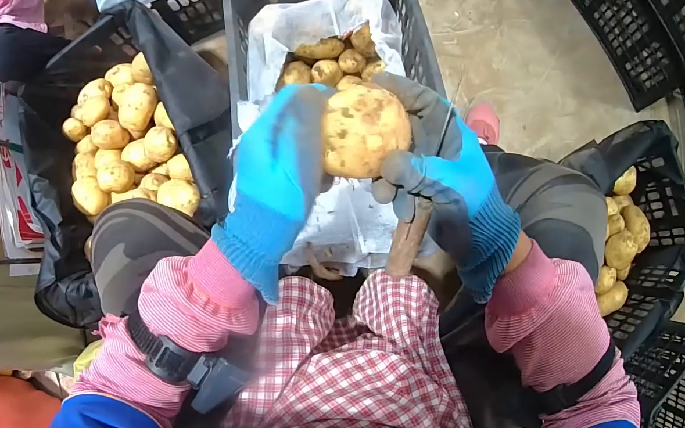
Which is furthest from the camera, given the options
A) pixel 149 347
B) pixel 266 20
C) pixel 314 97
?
pixel 266 20

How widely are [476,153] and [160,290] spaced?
0.888 ft

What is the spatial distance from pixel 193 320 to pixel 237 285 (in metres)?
0.05

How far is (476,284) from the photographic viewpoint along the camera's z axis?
283 mm

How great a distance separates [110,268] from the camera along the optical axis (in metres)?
0.30

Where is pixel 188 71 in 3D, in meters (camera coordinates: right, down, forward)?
(-0.252, -0.245, 0.533)

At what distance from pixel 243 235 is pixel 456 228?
15.9 centimetres

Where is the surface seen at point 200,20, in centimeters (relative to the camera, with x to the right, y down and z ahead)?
(-32.2, -47.8, 73.0)

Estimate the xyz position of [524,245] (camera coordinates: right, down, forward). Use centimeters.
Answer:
(15.2, 2.6, 26.6)

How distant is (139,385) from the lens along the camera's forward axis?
9.46 inches

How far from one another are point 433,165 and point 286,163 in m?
0.10

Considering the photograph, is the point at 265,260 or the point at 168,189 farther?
the point at 168,189

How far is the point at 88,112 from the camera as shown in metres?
0.57

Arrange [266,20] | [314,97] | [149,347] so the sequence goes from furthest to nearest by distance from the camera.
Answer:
[266,20] > [149,347] > [314,97]

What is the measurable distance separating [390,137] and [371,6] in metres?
0.42

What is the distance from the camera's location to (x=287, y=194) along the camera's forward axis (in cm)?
24.2

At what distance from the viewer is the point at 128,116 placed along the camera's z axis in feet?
1.86

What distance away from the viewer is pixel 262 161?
238 millimetres

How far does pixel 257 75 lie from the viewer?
1.814 feet

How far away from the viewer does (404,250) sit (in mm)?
319

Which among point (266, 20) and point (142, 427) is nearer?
point (142, 427)

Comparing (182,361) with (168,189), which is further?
(168,189)

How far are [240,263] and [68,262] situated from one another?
1.478ft
